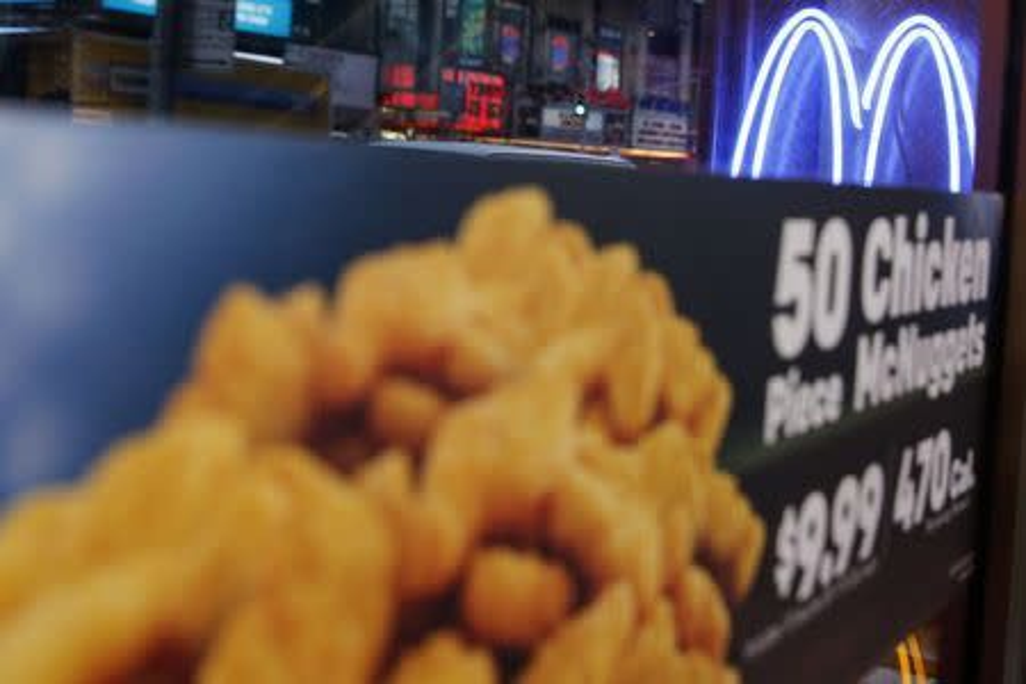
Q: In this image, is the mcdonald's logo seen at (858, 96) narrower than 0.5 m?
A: Yep
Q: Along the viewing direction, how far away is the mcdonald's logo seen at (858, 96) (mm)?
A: Approximately 4400 mm
